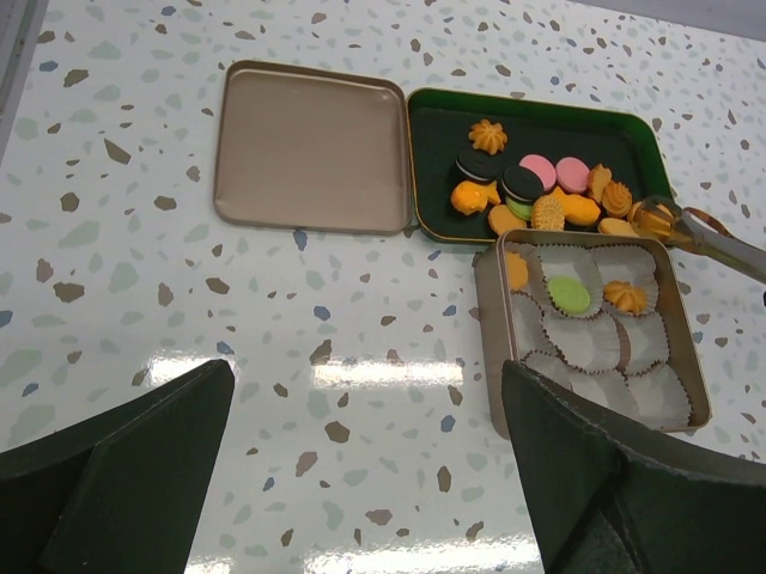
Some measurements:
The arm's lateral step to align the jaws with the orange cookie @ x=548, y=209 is 17.2 centimetres to the right.
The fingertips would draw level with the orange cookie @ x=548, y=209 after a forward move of 29.7 centimetres.
